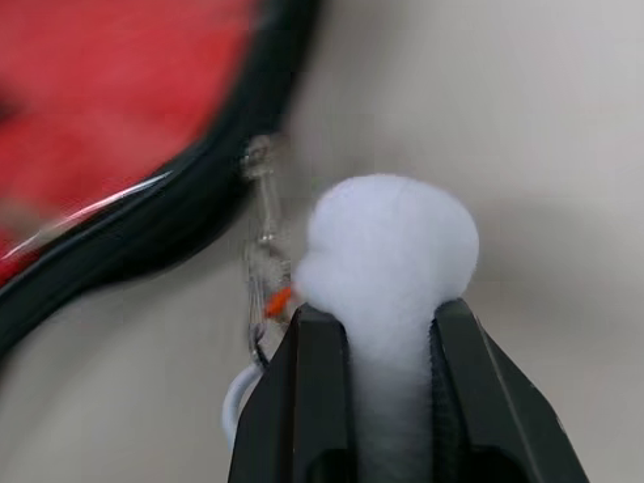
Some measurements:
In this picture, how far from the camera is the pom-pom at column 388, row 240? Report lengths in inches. Maybe 3.1 inches.
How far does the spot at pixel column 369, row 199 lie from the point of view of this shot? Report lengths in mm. Somewhere near 82 millimetres.
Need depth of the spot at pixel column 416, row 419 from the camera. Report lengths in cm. 6.9 centimetres, roughly.
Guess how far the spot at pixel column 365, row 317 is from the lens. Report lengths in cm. Around 7.2 centimetres.
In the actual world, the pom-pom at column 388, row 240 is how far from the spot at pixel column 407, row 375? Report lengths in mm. About 20 millimetres.
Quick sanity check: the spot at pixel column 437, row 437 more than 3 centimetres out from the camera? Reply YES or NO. YES
